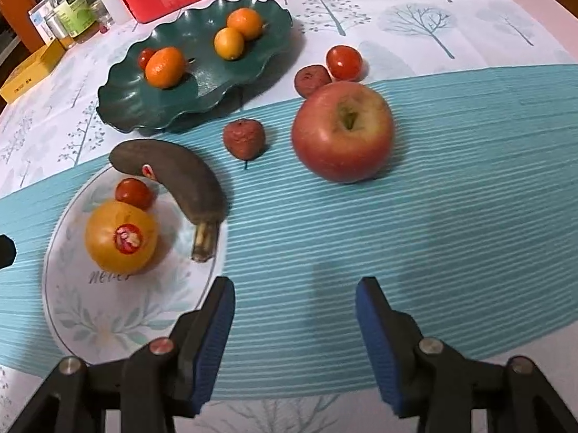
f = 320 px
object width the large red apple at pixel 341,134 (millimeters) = 60
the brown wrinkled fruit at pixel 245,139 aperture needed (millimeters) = 31
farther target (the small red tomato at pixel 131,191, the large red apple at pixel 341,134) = small red tomato
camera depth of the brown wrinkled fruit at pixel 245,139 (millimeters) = 226
